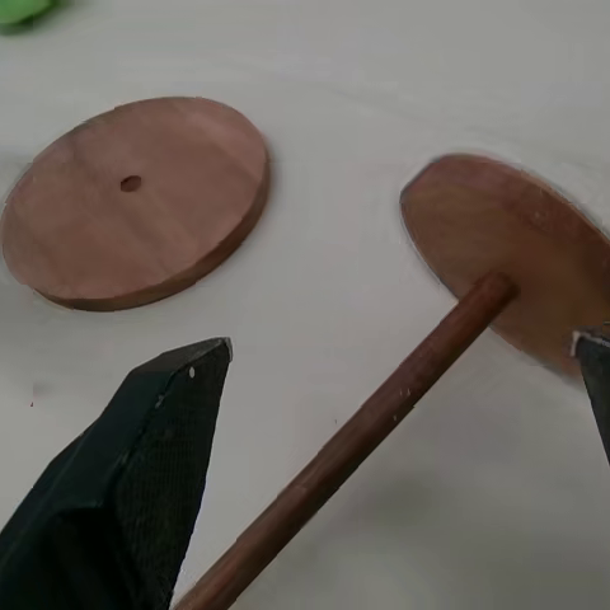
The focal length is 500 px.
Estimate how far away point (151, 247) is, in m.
0.240
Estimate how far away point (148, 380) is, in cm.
7.3
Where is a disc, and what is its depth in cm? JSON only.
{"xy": [145, 196], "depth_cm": 25.8}
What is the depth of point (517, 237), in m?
0.141
